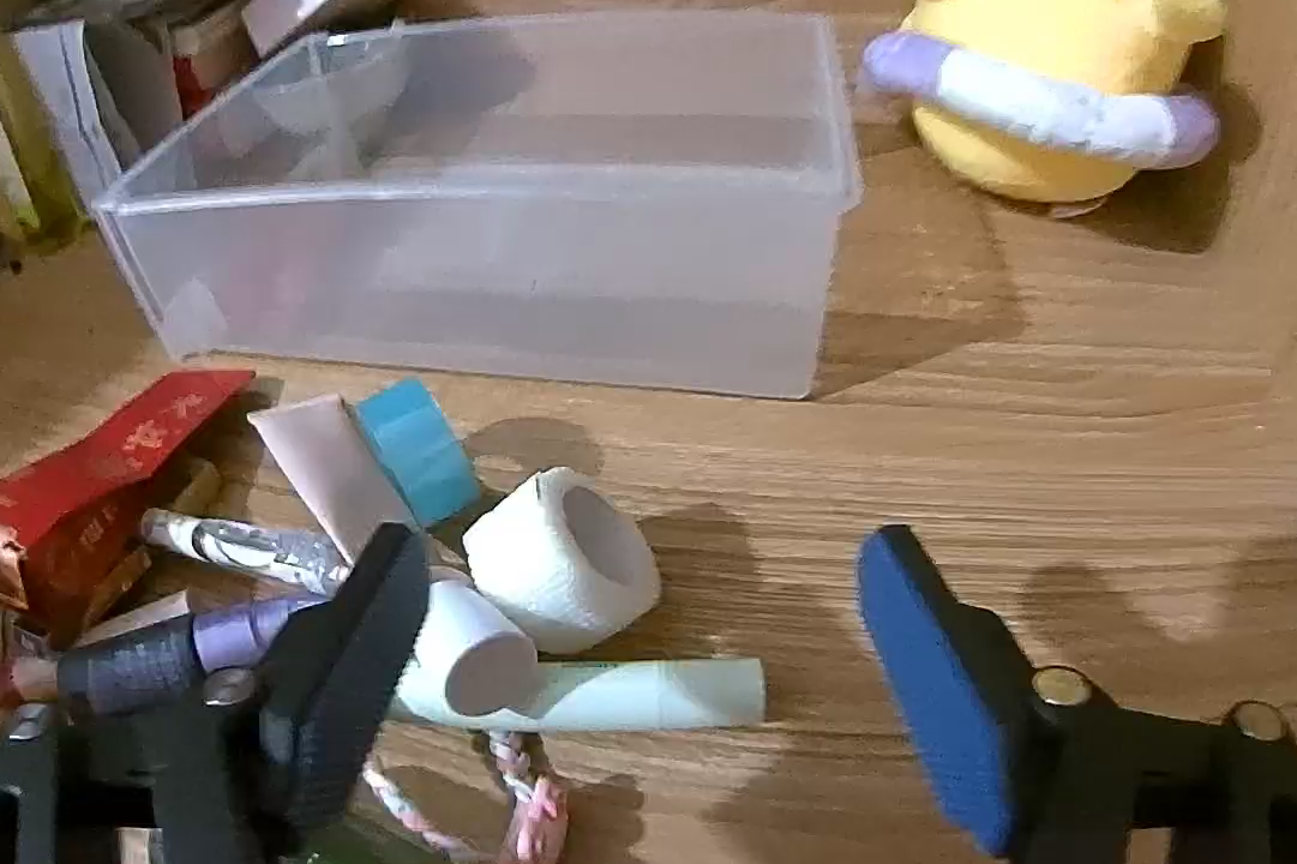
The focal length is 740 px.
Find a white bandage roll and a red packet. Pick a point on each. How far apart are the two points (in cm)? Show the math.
White bandage roll: pixel (562, 557), depth ≈ 14.5 cm
Red packet: pixel (100, 492), depth ≈ 17.0 cm
Offset across the image ≈ 14.0 cm
Depth offset = 17.0 - 14.5 = 2.5 cm
Total distance = √(offset across the image² + depth offset²) = √(14.0² + 2.5²) = 14.2 cm
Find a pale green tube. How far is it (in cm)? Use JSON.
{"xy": [640, 694], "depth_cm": 14.6}
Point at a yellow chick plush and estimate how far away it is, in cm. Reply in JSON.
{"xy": [1062, 24], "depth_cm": 21.8}
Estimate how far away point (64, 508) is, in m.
0.158
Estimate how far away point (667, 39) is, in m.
0.305
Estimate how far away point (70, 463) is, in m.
0.188
